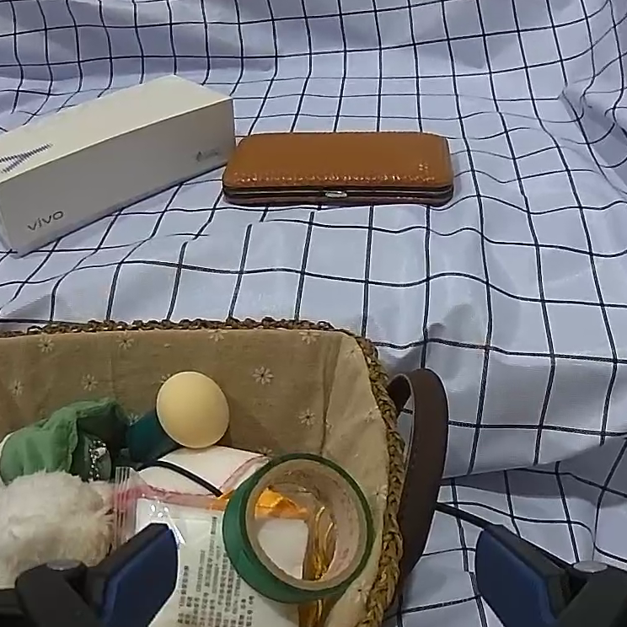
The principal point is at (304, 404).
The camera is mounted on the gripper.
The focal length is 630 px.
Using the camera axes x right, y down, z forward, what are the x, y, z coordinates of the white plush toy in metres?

[-0.113, 0.052, 0.206]

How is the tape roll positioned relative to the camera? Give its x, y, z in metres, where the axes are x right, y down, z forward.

[-0.005, 0.033, 0.222]

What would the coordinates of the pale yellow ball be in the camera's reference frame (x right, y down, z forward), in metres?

[-0.070, 0.012, 0.305]

